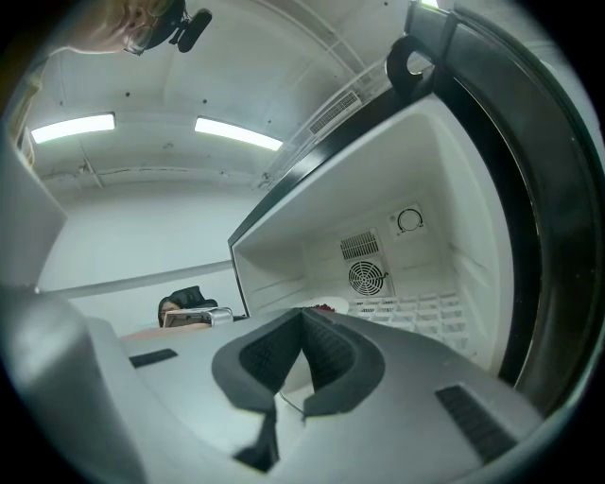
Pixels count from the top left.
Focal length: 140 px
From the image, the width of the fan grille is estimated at 7.8 cm.
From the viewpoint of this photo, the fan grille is 27.7 cm away.
